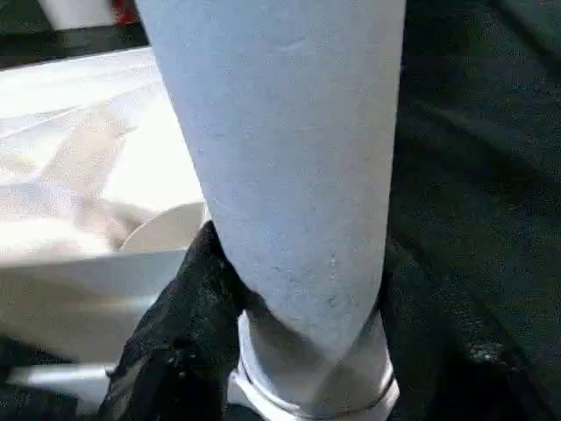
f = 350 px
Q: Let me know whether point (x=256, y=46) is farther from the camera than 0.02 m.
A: Yes.
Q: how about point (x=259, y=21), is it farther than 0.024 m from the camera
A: Yes.
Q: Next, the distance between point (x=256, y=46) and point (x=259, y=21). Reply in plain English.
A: Best guess: 0.003 m.
